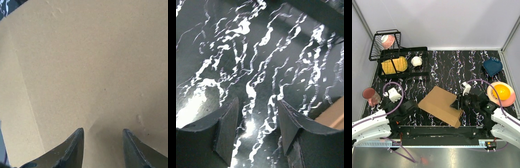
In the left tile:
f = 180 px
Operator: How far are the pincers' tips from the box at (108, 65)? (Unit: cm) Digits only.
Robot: 6
